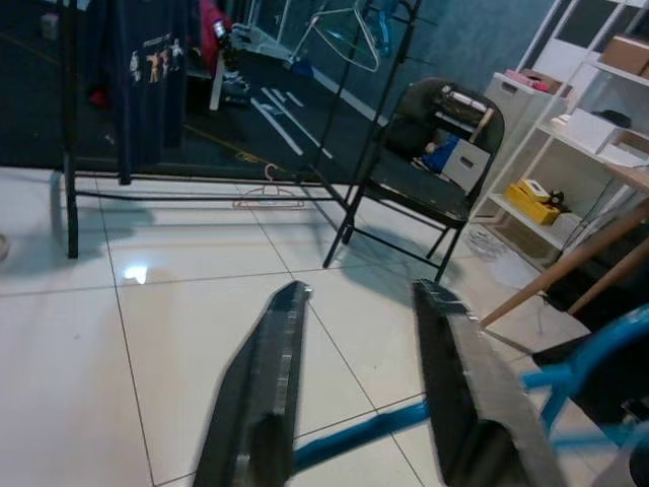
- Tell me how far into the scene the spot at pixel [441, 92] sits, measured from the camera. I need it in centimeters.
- ~144.7 cm
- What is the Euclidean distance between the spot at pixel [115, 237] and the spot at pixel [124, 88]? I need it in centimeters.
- ~45.8 cm
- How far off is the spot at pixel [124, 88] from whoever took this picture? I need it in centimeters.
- ~94.3 cm
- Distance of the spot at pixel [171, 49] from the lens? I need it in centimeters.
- ~103.9 cm
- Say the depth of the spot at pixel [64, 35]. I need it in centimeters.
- ~88.5 cm
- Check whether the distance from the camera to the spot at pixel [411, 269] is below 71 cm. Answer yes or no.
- no
